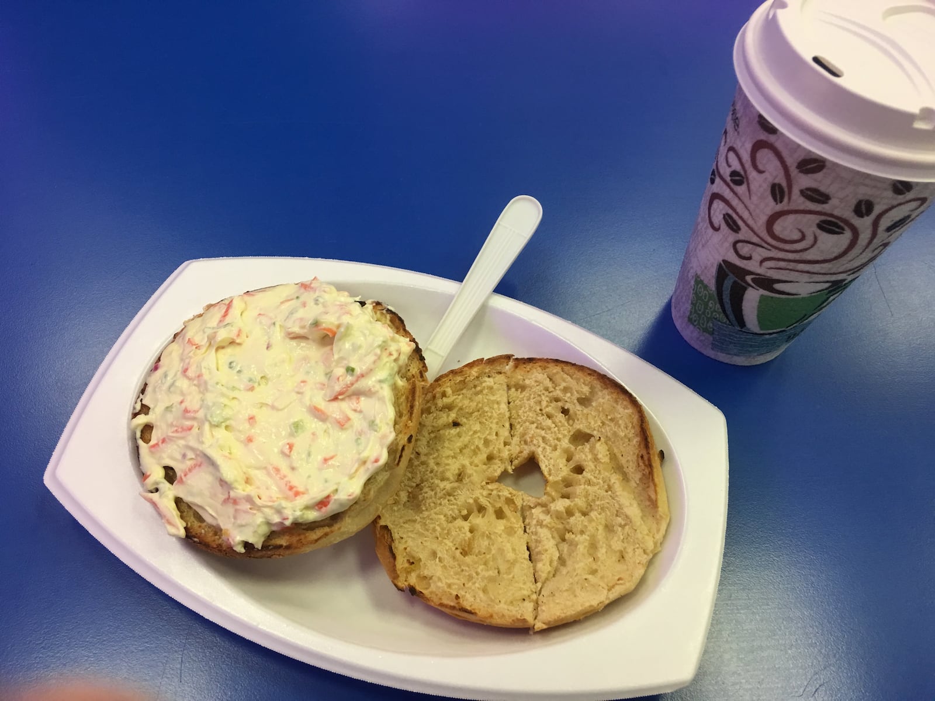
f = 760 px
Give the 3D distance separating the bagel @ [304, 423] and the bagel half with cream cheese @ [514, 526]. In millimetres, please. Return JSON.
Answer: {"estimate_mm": 93}
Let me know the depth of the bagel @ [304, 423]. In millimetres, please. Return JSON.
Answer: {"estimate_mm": 265}
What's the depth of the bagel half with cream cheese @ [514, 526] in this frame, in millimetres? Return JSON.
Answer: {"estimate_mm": 296}
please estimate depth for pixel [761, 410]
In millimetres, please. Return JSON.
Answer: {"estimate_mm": 344}
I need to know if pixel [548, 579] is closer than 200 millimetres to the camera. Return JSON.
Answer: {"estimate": false}
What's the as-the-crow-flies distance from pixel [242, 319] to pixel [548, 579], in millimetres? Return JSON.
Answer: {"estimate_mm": 153}
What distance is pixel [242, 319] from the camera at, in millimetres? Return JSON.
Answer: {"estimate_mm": 289}
